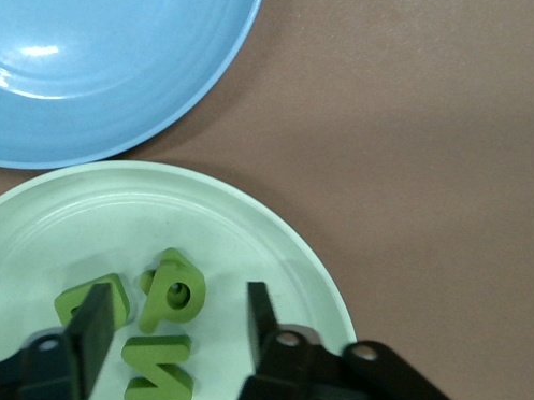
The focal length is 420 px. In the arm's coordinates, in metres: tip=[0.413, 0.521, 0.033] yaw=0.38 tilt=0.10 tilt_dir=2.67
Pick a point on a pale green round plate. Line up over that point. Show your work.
Pale green round plate: at (0, 244)
Where the gripper would land: (186, 277)
Offset right in the picture ≈ -0.084 m
Offset up in the picture ≈ 0.015 m
Picture right, in the arm's axes = (cos(yaw), sin(yaw)) = (cos(0.38), sin(0.38)) = (0.929, 0.371)
Picture up, in the arm's axes = (-sin(yaw), cos(yaw)) = (-0.371, 0.929)
Move = offset right × picture right + offset up × picture up = -0.084 × (0.929, 0.371) + 0.015 × (-0.371, 0.929) = (-0.084, -0.017) m
New position = tip + move = (0.413, 0.521) + (-0.084, -0.017) = (0.329, 0.504) m
Length of the move = √((-0.084)² + (-0.017)²) = 0.086 m
Lined up before the move (within 0.02 m)? 0.086 ≥ 0.02, so no
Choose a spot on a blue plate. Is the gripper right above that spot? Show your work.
Blue plate: at (38, 54)
Where the gripper would land: (186, 277)
Offset right in the picture ≈ -0.070 m
Offset up in the picture ≈ 0.105 m
Picture right, in the arm's axes = (cos(yaw), sin(yaw)) = (cos(0.38), sin(0.38)) = (0.929, 0.371)
Picture up, in the arm's axes = (-sin(yaw), cos(yaw)) = (-0.371, 0.929)
Move = offset right × picture right + offset up × picture up = -0.070 × (0.929, 0.371) + 0.105 × (-0.371, 0.929) = (-0.104, 0.072) m
New position = tip + move = (0.413, 0.521) + (-0.104, 0.072) = (0.309, 0.593) m
Length of the move = √((-0.104)² + 0.072²) = 0.126 m
Lined up (within 0.02 m)? 0.126 ≥ 0.02, so no
